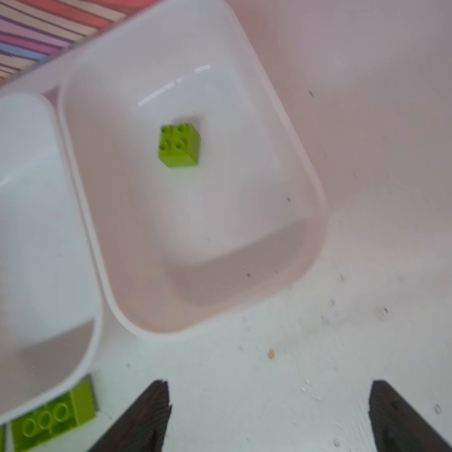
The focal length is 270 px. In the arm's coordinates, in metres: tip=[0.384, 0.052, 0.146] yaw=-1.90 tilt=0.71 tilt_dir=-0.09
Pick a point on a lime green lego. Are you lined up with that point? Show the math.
Lime green lego: at (69, 411)
Spot straight below the gripper: (295, 343)
Error right in the picture ≈ -0.190 m
Error up in the picture ≈ -0.052 m
Picture right, in the arm's axes = (cos(yaw), sin(yaw)) = (cos(-1.90), sin(-1.90)) = (-0.323, -0.946)
Picture up, in the arm's axes = (-sin(yaw), cos(yaw)) = (0.946, -0.323)
Move = error right × picture right + error up × picture up = -0.190 × (-0.323, -0.946) + (-0.052) × (0.946, -0.323) = (0.012, 0.197) m
Goal = tip + move = (0.384, 0.052) + (0.012, 0.197) = (0.396, 0.249) m
Distance to move = √(0.012² + 0.197²) = 0.197 m
Lined up (within 0.02 m)? 0.197 ≥ 0.02, so no
